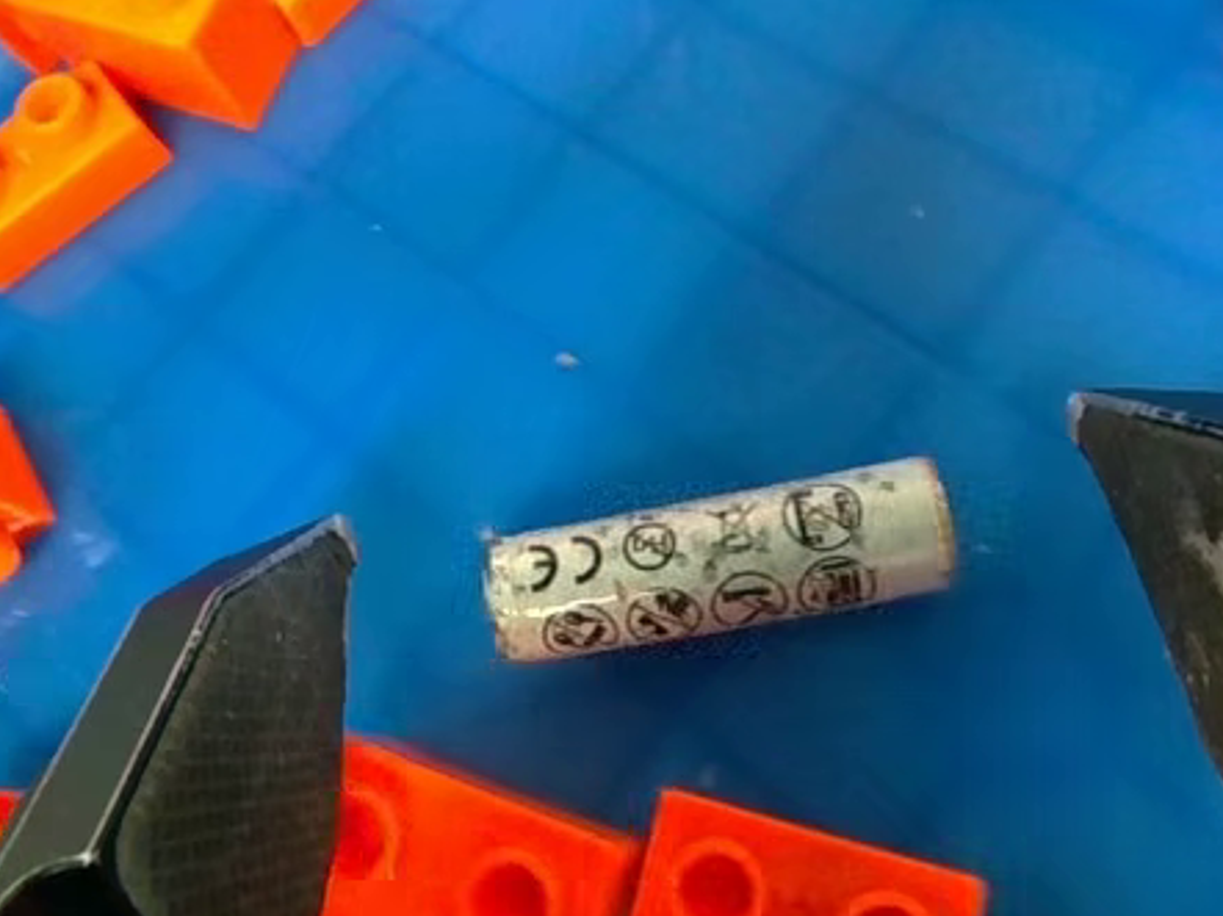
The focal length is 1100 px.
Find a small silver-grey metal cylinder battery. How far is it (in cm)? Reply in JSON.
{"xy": [715, 560], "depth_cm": 11.3}
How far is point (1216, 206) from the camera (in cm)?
13.2
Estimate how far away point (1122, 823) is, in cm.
10.9
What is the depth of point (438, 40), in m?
0.153
